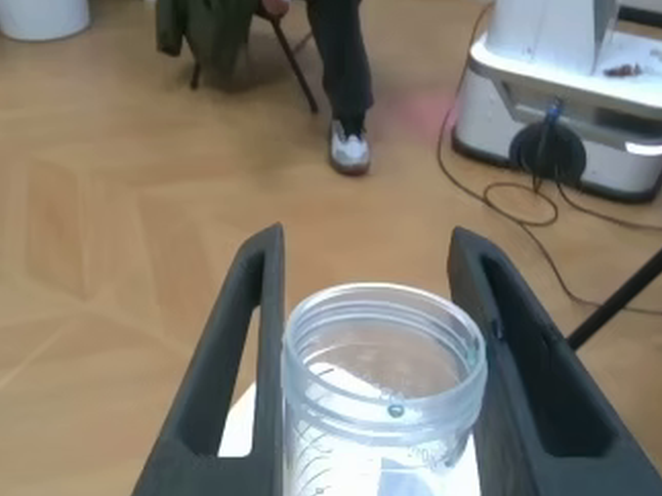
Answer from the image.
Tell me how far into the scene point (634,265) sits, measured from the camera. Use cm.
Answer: ~160.2 centimetres
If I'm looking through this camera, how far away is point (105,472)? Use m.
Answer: ~1.119 metres
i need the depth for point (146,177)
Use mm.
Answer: ~1808 millimetres
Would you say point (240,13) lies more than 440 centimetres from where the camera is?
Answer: no
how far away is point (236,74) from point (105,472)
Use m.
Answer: ~1.535 metres
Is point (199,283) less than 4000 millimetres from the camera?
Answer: yes
